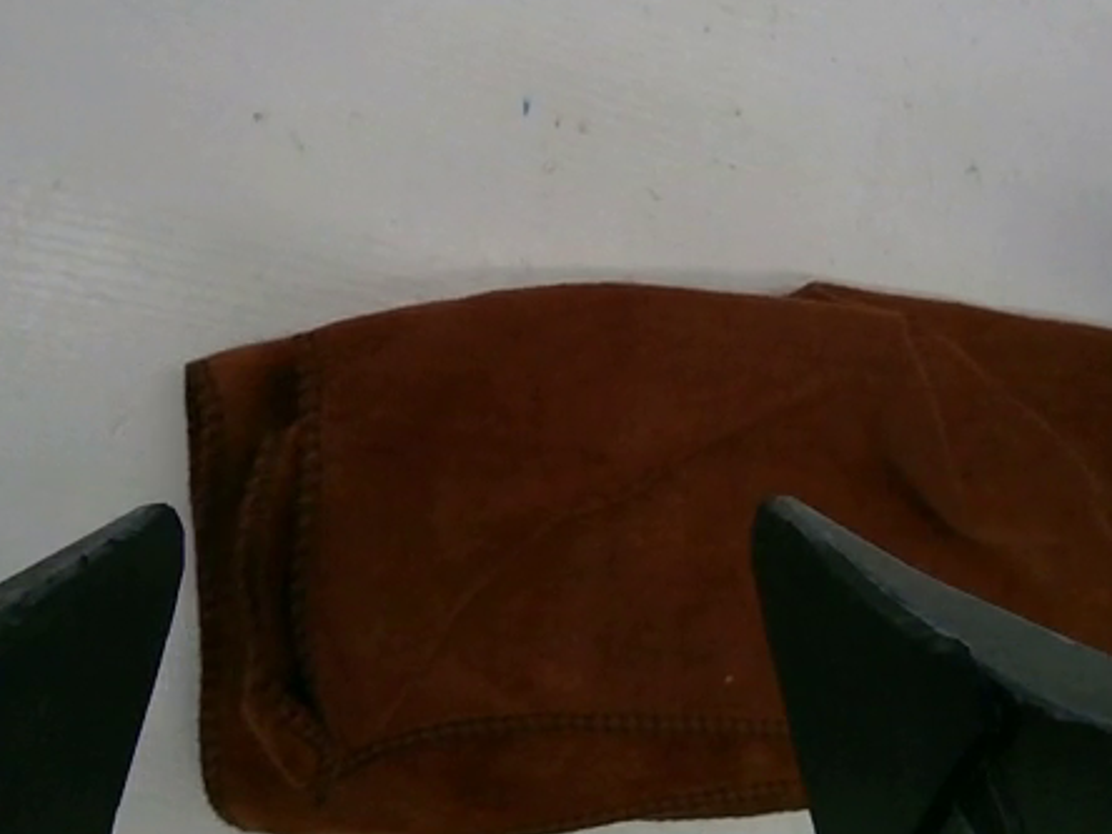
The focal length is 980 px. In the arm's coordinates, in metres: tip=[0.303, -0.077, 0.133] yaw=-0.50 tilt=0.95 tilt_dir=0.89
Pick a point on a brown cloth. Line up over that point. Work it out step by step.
Brown cloth: pixel (482, 622)
Going straight down, the gripper lands at: (379, 480)
Error right in the picture ≈ 0.028 m
Error up in the picture ≈ -0.038 m
Picture right, in the arm's axes = (cos(yaw), sin(yaw)) = (cos(-0.50), sin(-0.50)) = (0.878, -0.479)
Picture up, in the arm's axes = (-sin(yaw), cos(yaw)) = (0.479, 0.878)
Move = error right × picture right + error up × picture up = 0.028 × (0.878, -0.479) + (-0.038) × (0.479, 0.878) = (0.006, -0.047) m
New position = tip + move = (0.303, -0.077) + (0.006, -0.047) = (0.309, -0.124) m
Distance to move = √(0.006² + (-0.047)²) = 0.047 m
Lined up to begin with (within 0.02 m)? 0.047 ≥ 0.02, so no
